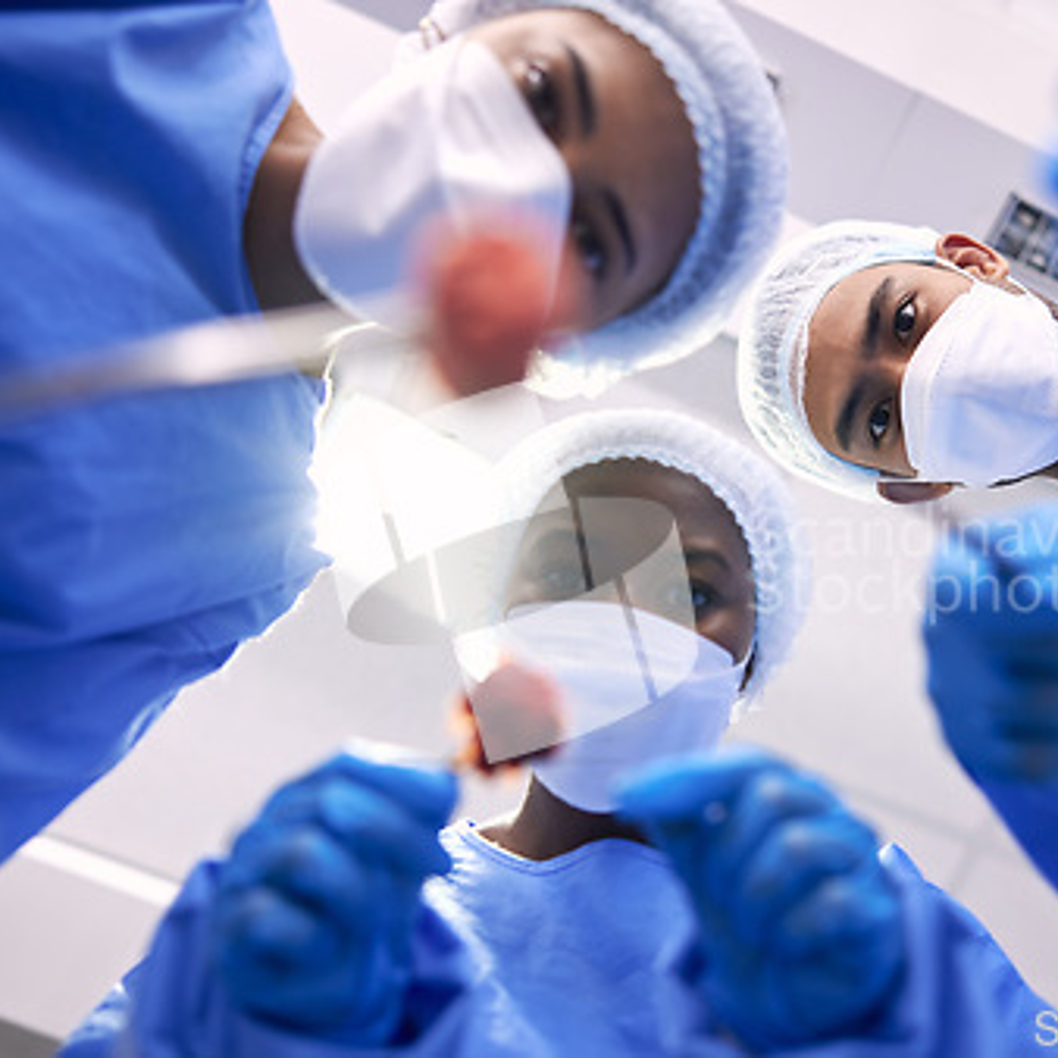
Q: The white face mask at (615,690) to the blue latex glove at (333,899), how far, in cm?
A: Around 26.1cm.
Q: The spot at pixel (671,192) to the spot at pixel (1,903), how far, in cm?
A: Around 85.1cm.
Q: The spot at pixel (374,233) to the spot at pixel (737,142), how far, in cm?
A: Around 23.0cm.
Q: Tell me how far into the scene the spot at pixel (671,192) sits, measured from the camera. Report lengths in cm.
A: 98.8cm or so.
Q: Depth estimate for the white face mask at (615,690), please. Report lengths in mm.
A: Looks like 1018mm.
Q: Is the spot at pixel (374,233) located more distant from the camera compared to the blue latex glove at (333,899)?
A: yes
